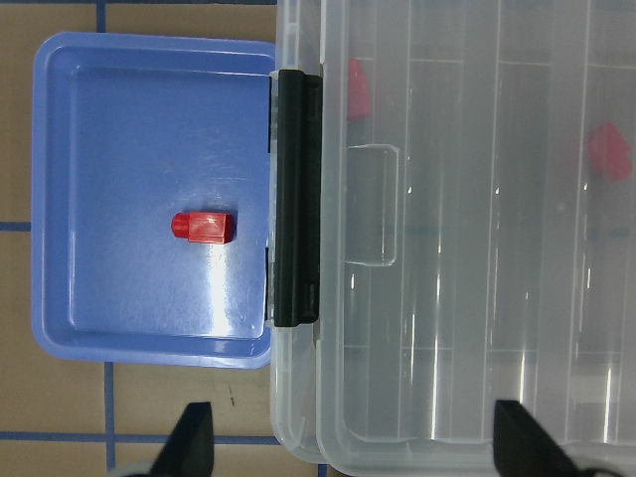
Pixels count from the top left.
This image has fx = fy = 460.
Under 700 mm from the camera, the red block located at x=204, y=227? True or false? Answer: true
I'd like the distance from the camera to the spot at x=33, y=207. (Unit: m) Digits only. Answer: 0.468
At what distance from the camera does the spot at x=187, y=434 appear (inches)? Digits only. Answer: 4.8
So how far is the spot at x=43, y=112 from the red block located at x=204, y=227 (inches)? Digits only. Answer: 7.9
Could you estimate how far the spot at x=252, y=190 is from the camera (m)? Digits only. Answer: 0.493
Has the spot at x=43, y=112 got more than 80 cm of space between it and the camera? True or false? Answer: false
